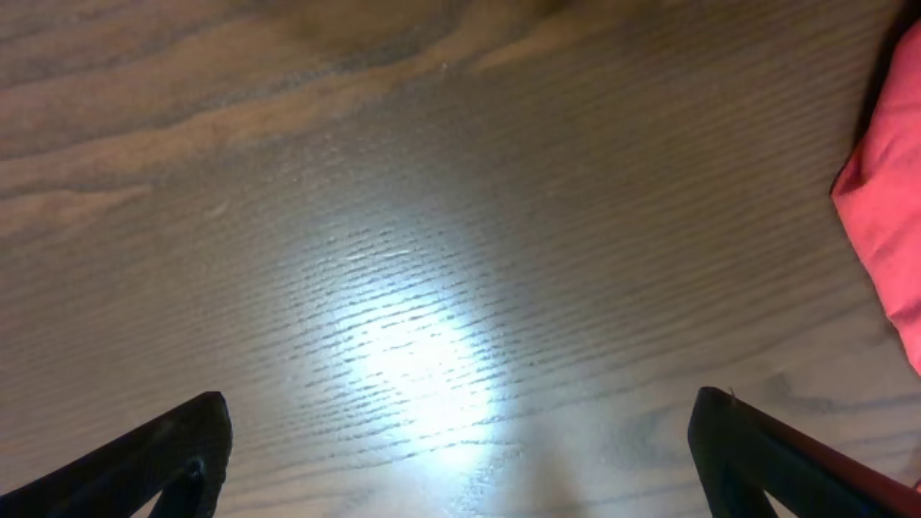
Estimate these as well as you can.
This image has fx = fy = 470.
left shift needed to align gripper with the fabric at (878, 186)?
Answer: no
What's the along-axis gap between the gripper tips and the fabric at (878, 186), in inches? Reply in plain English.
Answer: In the pointing direction, the distance still to close between the jaws and the fabric at (878, 186) is 4.6 in.
